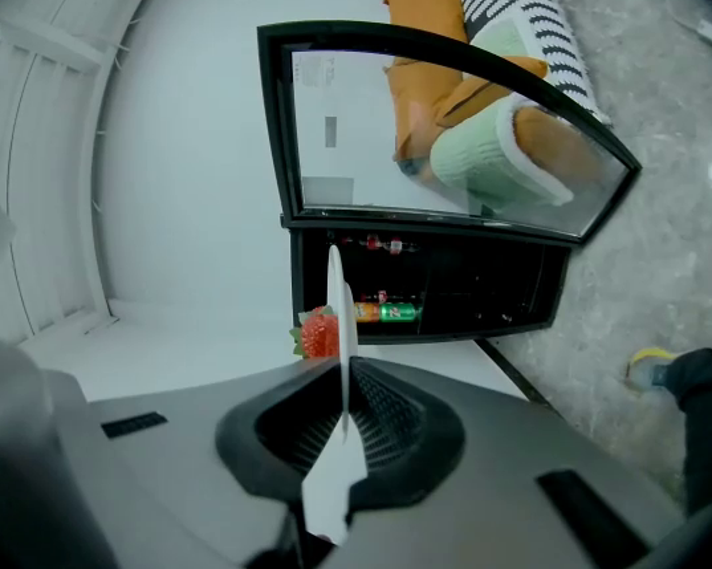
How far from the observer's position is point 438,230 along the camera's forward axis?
44.4 centimetres

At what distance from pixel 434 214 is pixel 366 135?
0.237m

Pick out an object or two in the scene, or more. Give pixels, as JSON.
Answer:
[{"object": "shiny glass door", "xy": [440, 139]}]

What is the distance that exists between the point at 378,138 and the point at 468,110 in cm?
39.1

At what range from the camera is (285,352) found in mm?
1040

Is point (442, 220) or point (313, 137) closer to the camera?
point (313, 137)

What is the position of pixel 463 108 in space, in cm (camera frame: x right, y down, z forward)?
(33.0, -51.7, 42.7)

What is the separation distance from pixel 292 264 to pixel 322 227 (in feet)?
0.480

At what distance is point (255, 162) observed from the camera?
82.0 centimetres

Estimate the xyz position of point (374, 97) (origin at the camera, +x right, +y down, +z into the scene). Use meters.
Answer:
(0.034, -0.307, 0.250)

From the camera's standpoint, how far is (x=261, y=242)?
0.952m

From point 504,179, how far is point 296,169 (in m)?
0.546

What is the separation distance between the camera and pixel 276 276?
3.331 ft

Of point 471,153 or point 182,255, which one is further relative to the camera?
point 182,255

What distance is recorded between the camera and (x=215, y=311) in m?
1.057

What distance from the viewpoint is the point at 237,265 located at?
3.216 ft

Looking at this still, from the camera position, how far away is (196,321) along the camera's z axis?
1.067 m

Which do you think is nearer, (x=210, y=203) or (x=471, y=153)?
(x=471, y=153)
